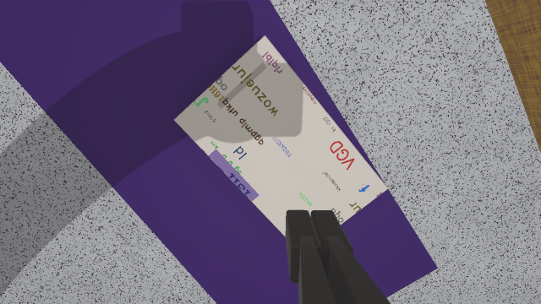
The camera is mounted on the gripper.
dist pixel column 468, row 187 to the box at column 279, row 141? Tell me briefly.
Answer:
distance from pixel column 468, row 187 to the box at column 279, row 141 is roughly 0.248 metres
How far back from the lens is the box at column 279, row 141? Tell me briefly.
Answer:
The box at column 279, row 141 sits 0.255 metres from the camera.
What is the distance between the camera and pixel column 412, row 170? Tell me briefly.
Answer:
The distance from the camera to pixel column 412, row 170 is 0.304 metres.
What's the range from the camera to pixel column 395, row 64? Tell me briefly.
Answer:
Pixel column 395, row 64 appears at a camera distance of 0.277 metres.
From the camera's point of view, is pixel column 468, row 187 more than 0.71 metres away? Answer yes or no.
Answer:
No
